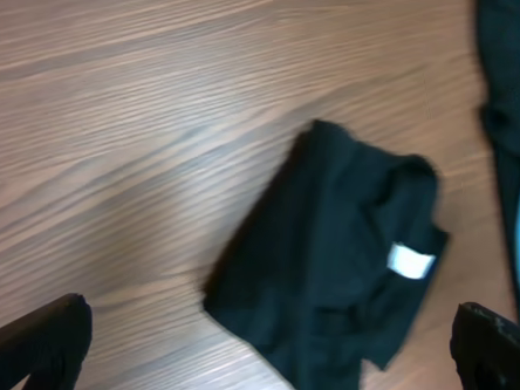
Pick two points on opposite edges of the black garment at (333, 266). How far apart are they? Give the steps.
Real size ≈ 21.8 cm
Edge pixels: (270, 363), (405, 157)
Size in the image = √((405 - 270)² + (363 - 157)²) = 246 px
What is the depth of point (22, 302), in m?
0.320
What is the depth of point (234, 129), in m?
0.371
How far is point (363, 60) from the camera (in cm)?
40.9
